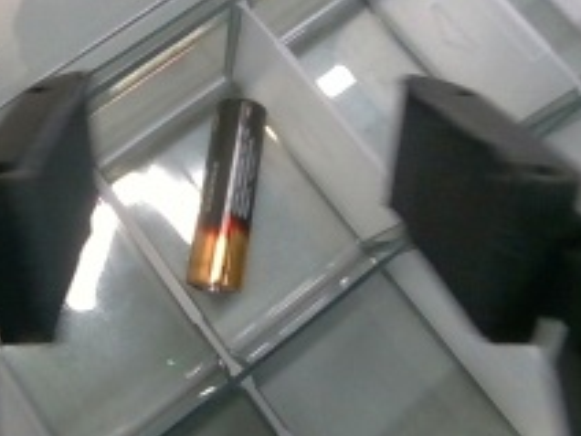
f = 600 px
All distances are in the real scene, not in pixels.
Pixel (174, 108) to pixel (549, 91), how far?
Answer:
approx. 9.4 centimeters
In terms of distance from the camera, does pixel (78, 385) exceed pixel (357, 78)? Return a boolean.
Answer:
false
Checking: how far is pixel (549, 91) from my camera right now?
Answer:
approx. 14.3 centimeters
Distance from camera: which is greater, pixel (108, 385) or pixel (36, 316)?
Answer:
pixel (108, 385)
In this picture, how far from the camera is pixel (226, 223)?
Answer:
approx. 14.5 centimeters
Distance of pixel (174, 108) from the lens?
Answer:
approx. 16.3 centimeters
Distance between pixel (78, 385) and pixel (108, 385) please
Answer:
approx. 0.8 centimeters
Now find how far pixel (36, 316) is from pixel (226, 223).
Answer:
approx. 6.8 centimeters
